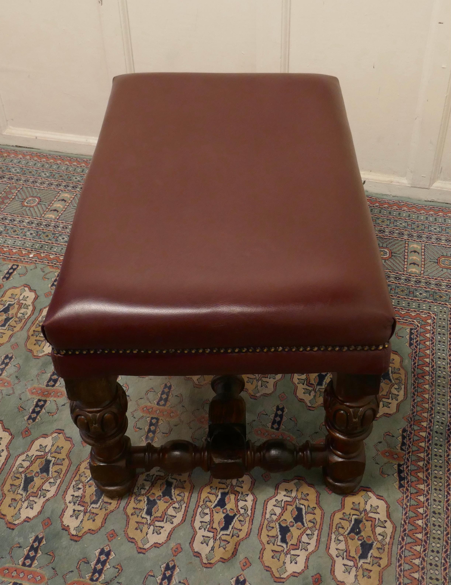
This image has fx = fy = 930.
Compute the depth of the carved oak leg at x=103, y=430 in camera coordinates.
Approximately 1.34 m.

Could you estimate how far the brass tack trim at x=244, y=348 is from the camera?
Approximately 1.24 m.

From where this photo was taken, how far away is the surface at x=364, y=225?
Approximately 1.29 m.

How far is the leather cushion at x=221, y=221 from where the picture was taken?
Approximately 1.28 m.

